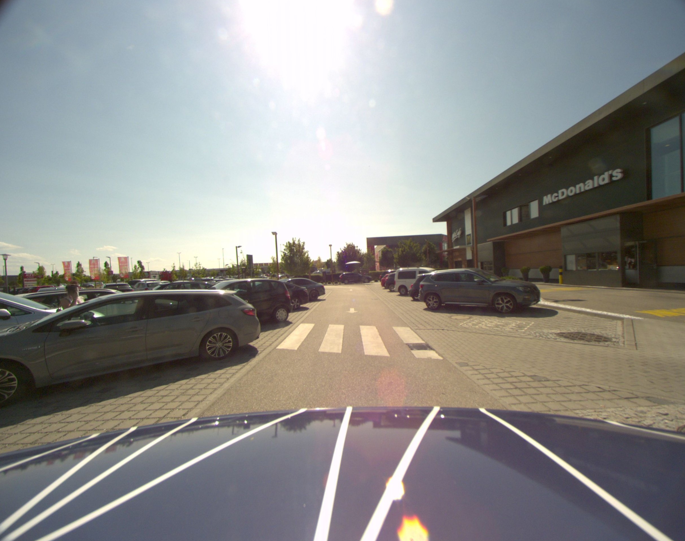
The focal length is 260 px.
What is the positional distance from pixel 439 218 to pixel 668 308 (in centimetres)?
3035

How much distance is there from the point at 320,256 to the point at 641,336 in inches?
2779

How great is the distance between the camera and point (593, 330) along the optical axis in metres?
6.32

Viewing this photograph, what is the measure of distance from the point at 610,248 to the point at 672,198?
3.64 metres

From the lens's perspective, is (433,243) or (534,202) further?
(433,243)

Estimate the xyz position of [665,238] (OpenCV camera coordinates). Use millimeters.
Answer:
(15190, -1471, 11731)

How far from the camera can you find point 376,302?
49.6 feet

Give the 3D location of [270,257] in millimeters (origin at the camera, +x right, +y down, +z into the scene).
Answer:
(-20550, -3773, 75011)

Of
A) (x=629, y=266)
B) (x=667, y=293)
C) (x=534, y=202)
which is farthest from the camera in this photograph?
(x=534, y=202)

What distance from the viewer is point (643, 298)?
408 inches

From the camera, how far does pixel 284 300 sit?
9134 mm

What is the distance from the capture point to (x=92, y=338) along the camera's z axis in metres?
3.96

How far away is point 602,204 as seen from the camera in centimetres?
1477

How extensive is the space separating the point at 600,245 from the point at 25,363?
21287mm

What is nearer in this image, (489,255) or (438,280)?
(438,280)

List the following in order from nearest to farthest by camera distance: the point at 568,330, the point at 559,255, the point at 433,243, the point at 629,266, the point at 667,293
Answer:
the point at 568,330 → the point at 667,293 → the point at 629,266 → the point at 559,255 → the point at 433,243

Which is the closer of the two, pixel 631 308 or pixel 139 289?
pixel 631 308

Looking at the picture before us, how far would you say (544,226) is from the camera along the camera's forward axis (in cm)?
1720

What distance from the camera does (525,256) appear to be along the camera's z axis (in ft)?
70.9

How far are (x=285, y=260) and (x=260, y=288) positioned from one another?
15482 millimetres

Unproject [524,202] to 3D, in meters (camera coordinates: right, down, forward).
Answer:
(15.45, -5.73, 21.61)

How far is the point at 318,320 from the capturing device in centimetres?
987

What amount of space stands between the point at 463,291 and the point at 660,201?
32.1 feet
